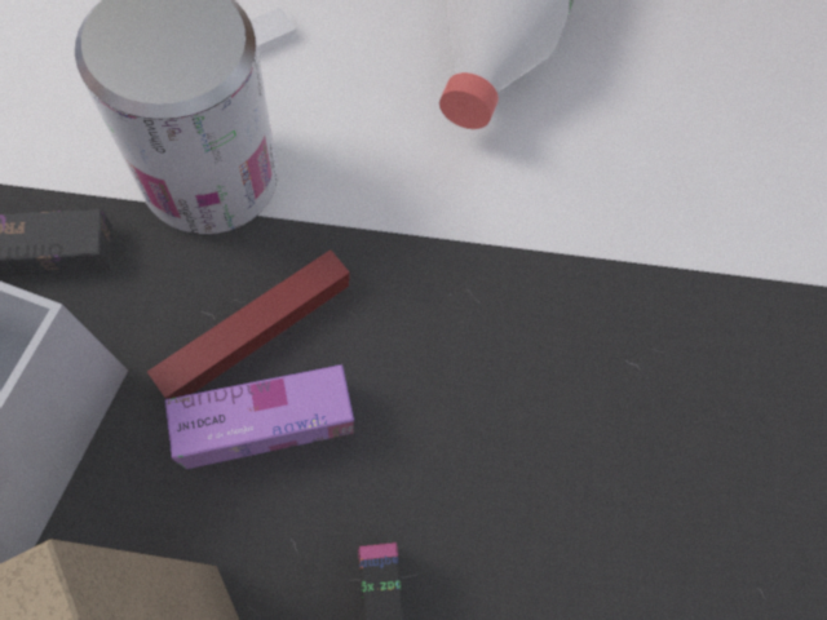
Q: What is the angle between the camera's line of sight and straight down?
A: Approx. 22°.
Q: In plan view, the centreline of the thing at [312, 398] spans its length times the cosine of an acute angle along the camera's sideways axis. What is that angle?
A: Approx. 13°.
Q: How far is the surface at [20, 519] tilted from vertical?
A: Approx. 0°.
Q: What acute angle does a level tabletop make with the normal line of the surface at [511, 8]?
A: Approx. 63°.
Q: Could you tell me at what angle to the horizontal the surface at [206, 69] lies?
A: Approx. 0°.
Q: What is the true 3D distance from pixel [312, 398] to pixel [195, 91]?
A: Approx. 14.1 cm.
